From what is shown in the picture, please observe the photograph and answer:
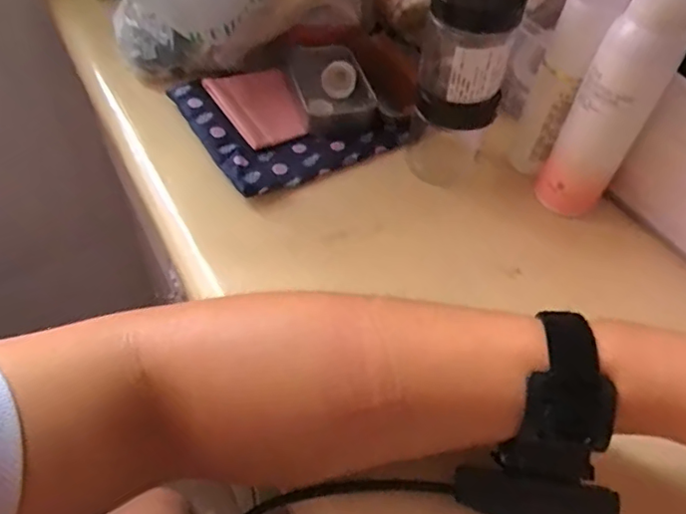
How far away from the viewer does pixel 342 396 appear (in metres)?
0.255

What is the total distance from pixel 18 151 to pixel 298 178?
31.1 cm

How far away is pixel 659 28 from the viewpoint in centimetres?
33.2

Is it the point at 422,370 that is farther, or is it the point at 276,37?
the point at 276,37

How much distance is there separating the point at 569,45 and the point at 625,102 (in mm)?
58

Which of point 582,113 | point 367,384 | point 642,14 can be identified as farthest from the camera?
point 582,113

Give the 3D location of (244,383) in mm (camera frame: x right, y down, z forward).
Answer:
(-44, 57, 259)

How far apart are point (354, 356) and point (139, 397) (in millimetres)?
97

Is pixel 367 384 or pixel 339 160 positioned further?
pixel 339 160

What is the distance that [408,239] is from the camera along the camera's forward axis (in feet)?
1.414

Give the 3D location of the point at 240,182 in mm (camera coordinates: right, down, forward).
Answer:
(-71, -51, 399)

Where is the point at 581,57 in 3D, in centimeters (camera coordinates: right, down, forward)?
(15.6, -13.1, 38.7)

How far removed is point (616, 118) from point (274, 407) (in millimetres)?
274

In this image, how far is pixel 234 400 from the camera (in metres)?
0.257

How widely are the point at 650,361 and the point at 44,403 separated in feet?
0.842

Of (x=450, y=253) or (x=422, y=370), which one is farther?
(x=450, y=253)

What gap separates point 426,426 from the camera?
26.2 cm

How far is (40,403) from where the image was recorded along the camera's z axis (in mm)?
246

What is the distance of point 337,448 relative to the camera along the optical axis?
26.7 cm

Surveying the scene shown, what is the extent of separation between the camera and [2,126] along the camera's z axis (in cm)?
49.3

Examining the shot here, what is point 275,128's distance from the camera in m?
0.463

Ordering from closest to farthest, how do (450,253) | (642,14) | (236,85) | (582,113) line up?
(642,14) < (582,113) < (450,253) < (236,85)

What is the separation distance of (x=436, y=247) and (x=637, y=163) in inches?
5.94
